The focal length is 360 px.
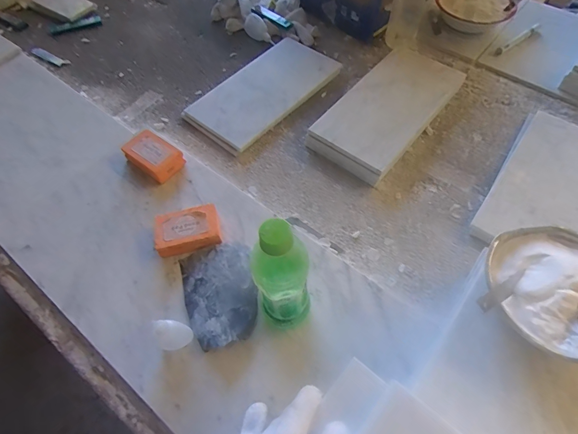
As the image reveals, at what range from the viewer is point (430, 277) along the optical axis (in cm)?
52.4

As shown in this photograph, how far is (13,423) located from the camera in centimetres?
125.3

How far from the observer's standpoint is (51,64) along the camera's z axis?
2.351 feet

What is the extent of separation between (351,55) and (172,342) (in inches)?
25.80

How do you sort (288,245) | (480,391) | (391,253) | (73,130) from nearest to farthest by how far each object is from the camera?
(288,245) < (480,391) < (391,253) < (73,130)

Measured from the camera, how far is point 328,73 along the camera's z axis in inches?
28.77

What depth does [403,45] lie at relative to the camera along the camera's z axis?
2.520ft

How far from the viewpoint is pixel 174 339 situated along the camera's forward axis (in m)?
0.462

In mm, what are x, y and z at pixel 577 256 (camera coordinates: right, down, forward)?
(316, 43, 397)

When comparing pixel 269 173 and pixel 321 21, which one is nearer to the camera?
pixel 269 173

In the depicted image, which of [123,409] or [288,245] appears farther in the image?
[123,409]

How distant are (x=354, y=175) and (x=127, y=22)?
24.38 inches

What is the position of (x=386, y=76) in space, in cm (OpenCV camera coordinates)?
(17.9, -26.0, 66.8)

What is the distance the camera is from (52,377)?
1.279 m

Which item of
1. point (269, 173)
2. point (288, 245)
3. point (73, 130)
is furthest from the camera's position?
point (73, 130)

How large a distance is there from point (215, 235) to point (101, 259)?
0.177m

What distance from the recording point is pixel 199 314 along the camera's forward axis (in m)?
0.476

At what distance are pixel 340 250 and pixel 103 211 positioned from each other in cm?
38.3

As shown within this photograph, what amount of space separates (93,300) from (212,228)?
19.1 cm

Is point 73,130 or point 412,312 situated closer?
point 412,312

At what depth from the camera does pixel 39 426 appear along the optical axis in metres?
1.190

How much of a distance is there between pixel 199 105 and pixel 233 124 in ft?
0.256

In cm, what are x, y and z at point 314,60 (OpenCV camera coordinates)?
(5.1, -31.4, 72.9)
